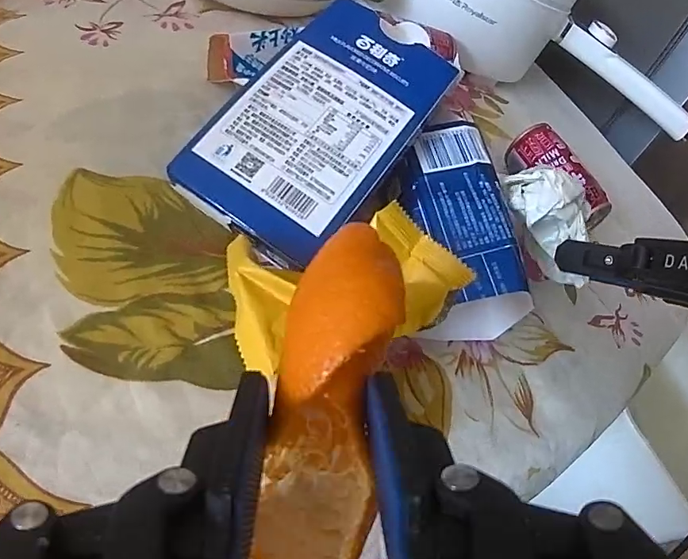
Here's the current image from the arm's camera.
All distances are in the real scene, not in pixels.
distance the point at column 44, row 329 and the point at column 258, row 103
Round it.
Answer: Just about 16 centimeters.
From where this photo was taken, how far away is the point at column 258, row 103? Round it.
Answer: Roughly 24 centimeters from the viewpoint.
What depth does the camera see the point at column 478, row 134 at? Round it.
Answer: 28 centimeters or so.
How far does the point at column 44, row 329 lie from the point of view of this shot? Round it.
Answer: 18 centimeters from the camera.
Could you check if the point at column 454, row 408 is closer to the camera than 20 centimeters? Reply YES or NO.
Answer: NO
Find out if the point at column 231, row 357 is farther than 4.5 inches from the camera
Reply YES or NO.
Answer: YES
